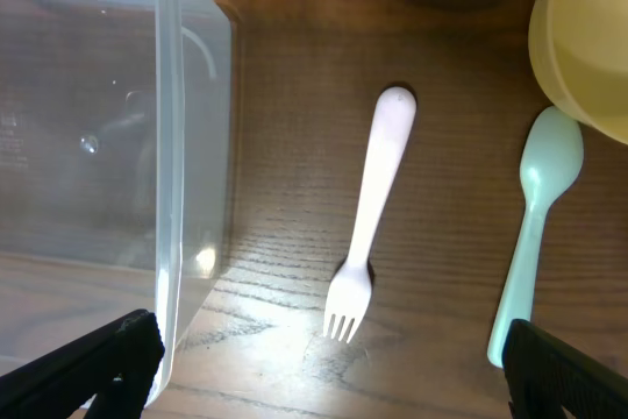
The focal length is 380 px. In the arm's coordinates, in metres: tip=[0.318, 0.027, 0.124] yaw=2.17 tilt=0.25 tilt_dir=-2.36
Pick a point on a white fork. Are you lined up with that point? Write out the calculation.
White fork: at (364, 221)
Spot straight below the gripper: (338, 225)
Gap right in the picture ≈ 0.014 m
Gap up in the picture ≈ 0.003 m
Picture right, in the arm's axes = (cos(yaw), sin(yaw)) = (cos(2.17), sin(2.17)) = (-0.564, 0.826)
Picture up, in the arm's axes = (-sin(yaw), cos(yaw)) = (-0.826, -0.564)
Move = gap right · picture right + gap up · picture up = 0.014 · (-0.564, 0.826) + 0.003 · (-0.826, -0.564) = (-0.010, 0.010) m
Target = tip + move = (0.318, 0.027) + (-0.010, 0.010) = (0.308, 0.037) m
Length of the move = √((-0.010)² + 0.010²) = 0.014 m
Lined up (within 0.02 m)? 0.014 < 0.02, so yes
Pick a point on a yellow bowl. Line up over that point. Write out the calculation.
Yellow bowl: at (621, 70)
Spot straight below the gripper: (338, 225)
Gap right in the picture ≈ 0.150 m
Gap up in the picture ≈ 0.089 m
Picture right, in the arm's axes = (cos(yaw), sin(yaw)) = (cos(2.17), sin(2.17)) = (-0.564, 0.826)
Picture up, in the arm's axes = (-sin(yaw), cos(yaw)) = (-0.826, -0.564)
Move = gap right · picture right + gap up · picture up = 0.150 · (-0.564, 0.826) + 0.089 · (-0.826, -0.564) = (-0.158, 0.074) m
Target = tip + move = (0.318, 0.027) + (-0.158, 0.074) = (0.160, 0.101) m
Length of the move = √((-0.158)² + 0.074²) = 0.174 m
Lined up before moving (within 0.02 m)? 0.174 ≥ 0.02, so no
